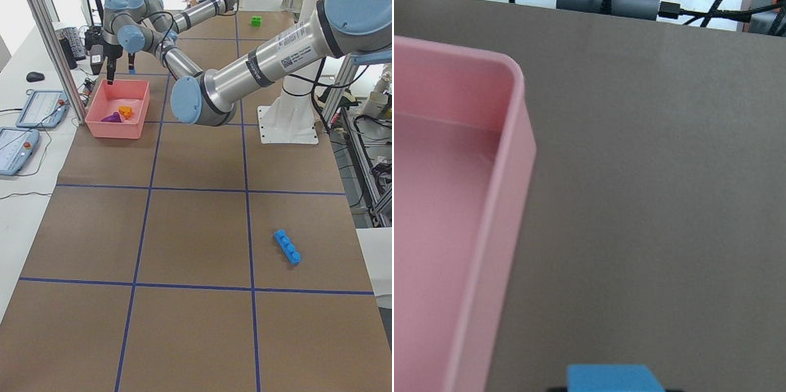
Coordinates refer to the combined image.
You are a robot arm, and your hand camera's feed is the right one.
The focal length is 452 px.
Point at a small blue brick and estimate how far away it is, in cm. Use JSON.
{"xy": [615, 387], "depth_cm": 14.5}
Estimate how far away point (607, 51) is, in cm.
32.2
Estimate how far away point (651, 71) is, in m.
0.32
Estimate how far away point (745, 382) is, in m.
0.27
